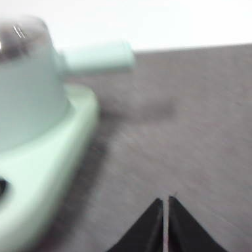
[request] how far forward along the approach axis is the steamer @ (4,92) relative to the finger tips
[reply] 15.5 cm
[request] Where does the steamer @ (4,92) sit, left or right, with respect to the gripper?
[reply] Left
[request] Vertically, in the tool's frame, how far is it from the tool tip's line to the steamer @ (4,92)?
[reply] Up by 1.4 cm
